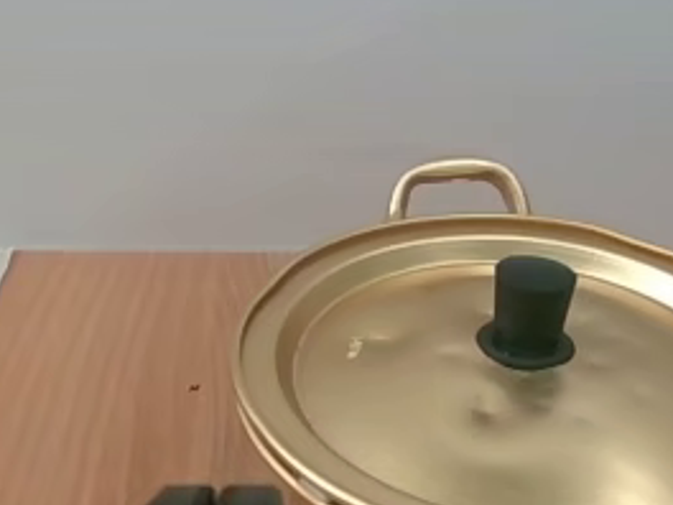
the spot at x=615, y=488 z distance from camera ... 23.7 cm
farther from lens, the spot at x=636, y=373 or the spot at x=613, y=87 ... the spot at x=613, y=87
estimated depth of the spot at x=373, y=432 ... 25.5 cm
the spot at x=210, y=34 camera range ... 44.5 cm
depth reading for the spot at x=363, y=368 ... 28.0 cm
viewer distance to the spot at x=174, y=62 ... 45.0 cm
